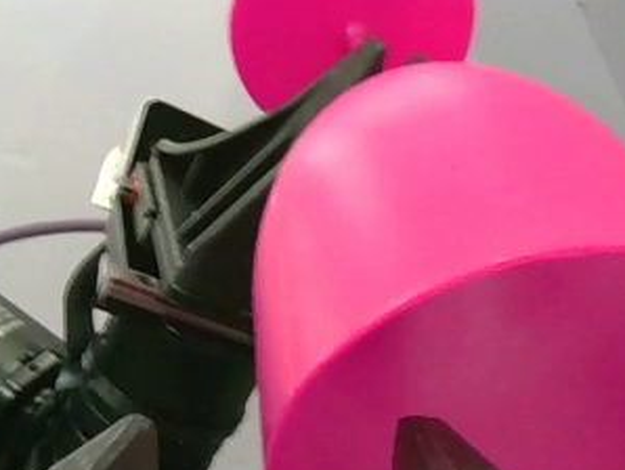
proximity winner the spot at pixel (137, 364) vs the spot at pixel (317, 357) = spot at pixel (317, 357)
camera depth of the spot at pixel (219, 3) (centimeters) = 82.0
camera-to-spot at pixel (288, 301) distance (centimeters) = 12.7
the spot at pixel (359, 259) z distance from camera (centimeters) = 11.7
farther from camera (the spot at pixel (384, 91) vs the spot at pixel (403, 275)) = spot at pixel (384, 91)
